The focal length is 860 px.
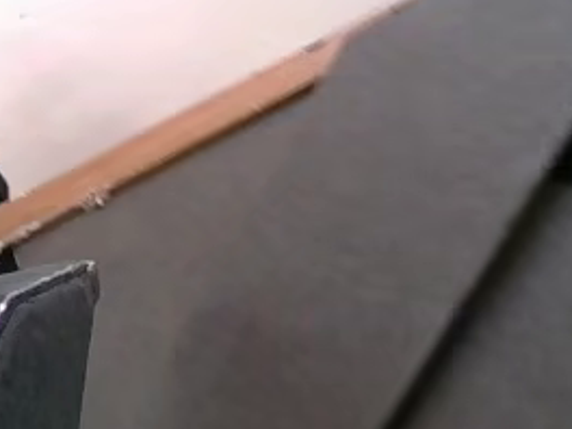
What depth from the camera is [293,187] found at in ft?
0.474

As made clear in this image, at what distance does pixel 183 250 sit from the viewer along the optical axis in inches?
5.88

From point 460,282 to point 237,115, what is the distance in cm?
6.2

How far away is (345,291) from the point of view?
4.95 inches

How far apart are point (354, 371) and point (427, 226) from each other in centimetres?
2.5

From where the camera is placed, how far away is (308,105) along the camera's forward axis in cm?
15.5

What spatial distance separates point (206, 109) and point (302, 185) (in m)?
0.035

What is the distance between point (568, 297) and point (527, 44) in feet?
0.146

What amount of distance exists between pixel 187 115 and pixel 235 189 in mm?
26

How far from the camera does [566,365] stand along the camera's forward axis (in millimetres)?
112

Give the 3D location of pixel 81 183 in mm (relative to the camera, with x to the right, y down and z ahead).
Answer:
(-41, -6, 173)

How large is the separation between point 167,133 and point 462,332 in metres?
0.077

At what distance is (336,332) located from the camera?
12.2cm

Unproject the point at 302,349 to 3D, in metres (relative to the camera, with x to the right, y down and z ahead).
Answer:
(0.002, 0.020, 0.123)

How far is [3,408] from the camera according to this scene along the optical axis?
2.71 inches

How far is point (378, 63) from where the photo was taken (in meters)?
0.152

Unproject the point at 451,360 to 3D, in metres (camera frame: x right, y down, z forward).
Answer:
(0.023, 0.020, 0.117)

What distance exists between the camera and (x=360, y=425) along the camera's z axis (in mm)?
112
